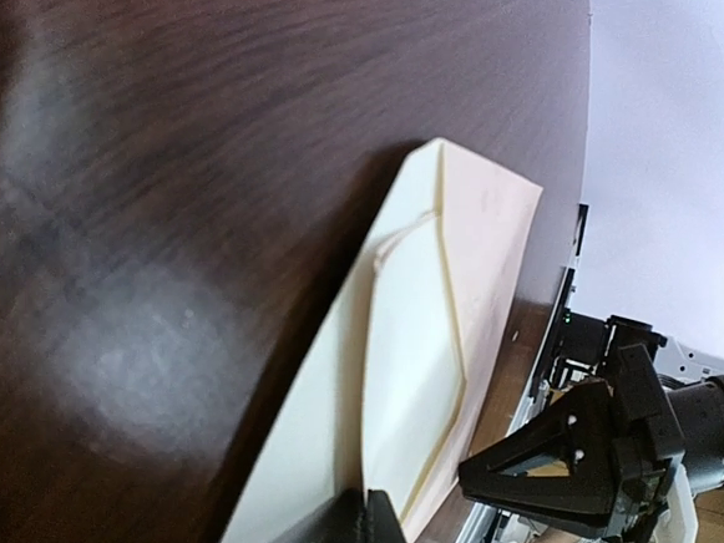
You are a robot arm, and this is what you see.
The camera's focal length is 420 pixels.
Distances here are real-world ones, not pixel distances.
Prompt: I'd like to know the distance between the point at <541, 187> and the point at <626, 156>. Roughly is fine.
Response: 43 centimeters

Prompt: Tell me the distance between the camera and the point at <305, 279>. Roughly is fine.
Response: 6 centimeters

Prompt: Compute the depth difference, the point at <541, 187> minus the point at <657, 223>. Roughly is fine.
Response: -34 centimeters

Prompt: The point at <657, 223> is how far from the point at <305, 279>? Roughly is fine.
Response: 67 centimeters

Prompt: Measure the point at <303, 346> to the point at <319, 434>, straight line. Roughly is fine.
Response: 2 centimeters

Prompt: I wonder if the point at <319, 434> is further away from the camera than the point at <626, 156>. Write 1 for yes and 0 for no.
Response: 0

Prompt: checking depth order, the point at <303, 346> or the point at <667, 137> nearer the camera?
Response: The point at <303, 346>

